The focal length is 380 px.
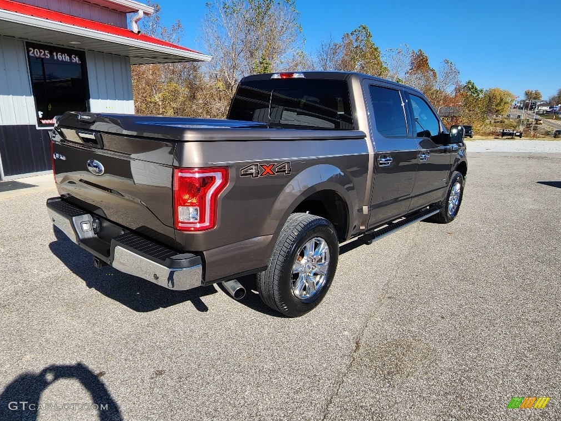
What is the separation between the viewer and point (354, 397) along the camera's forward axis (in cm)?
228

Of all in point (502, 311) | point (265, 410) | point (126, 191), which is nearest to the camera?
point (265, 410)

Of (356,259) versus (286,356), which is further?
(356,259)

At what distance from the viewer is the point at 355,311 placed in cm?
329

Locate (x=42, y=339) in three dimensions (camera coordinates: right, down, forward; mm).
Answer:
(-1728, 933, 2735)

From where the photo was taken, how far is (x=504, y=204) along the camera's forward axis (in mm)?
7593

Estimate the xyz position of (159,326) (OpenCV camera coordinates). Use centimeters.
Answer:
(-95, 91, 295)

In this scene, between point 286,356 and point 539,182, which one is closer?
point 286,356

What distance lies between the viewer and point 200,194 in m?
2.22

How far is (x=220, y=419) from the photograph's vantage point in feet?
6.83

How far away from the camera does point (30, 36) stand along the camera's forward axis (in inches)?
323

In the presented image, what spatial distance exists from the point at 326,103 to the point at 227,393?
2691 mm

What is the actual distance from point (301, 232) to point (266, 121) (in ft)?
5.81

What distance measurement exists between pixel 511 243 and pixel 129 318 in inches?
193

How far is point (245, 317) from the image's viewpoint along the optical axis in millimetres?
3114

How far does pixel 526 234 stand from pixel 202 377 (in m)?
5.31

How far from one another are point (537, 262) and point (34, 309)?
5.30 metres

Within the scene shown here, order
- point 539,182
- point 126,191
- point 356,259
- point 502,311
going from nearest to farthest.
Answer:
1. point 126,191
2. point 502,311
3. point 356,259
4. point 539,182

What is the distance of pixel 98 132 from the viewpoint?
270cm

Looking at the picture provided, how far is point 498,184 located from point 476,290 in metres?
7.54

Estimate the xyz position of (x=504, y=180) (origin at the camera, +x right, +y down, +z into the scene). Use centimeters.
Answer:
(632, -84, 1066)

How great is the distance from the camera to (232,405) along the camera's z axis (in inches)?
85.9
